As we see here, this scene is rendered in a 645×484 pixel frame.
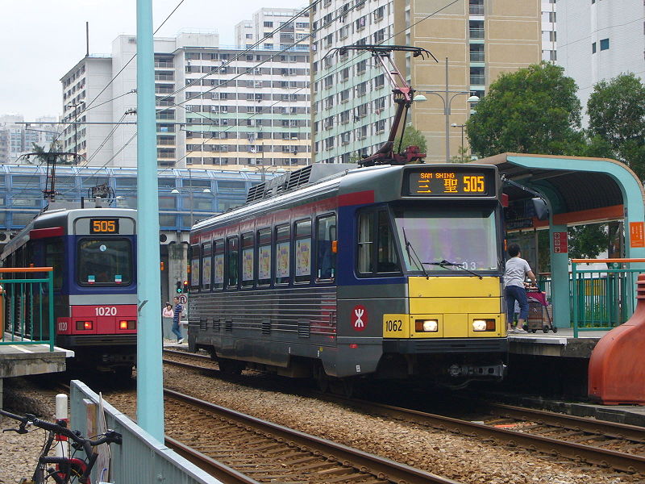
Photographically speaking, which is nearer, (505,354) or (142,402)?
(142,402)

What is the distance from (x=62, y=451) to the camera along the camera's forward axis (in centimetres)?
752

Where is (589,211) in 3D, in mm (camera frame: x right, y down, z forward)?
(4301, -487, 17891)

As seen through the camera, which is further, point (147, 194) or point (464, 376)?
point (464, 376)

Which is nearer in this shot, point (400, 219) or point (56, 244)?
point (400, 219)

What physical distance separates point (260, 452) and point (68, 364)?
905 centimetres

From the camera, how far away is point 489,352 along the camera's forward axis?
46.0 ft

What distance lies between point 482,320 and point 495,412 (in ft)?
4.13

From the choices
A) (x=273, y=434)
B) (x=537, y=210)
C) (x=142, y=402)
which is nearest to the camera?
(x=142, y=402)

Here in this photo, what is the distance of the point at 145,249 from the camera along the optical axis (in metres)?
9.41

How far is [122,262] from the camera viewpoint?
61.4 feet

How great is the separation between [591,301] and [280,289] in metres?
4.70

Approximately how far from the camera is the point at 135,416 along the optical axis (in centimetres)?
1479

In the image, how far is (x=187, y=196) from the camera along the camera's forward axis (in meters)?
64.4

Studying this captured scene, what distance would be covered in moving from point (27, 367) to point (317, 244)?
4.41 meters

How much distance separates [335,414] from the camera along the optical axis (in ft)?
47.1

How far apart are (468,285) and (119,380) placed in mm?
9541

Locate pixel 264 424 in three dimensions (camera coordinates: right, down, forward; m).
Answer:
(-0.69, 2.15, 13.10)

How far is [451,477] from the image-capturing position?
953 cm

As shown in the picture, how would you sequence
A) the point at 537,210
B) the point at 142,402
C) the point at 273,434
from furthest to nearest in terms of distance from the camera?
the point at 537,210 → the point at 273,434 → the point at 142,402

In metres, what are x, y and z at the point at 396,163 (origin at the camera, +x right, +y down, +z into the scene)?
(1.05, -1.12, 15.90)

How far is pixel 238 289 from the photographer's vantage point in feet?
64.5

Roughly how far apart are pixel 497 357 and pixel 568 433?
2.31 m
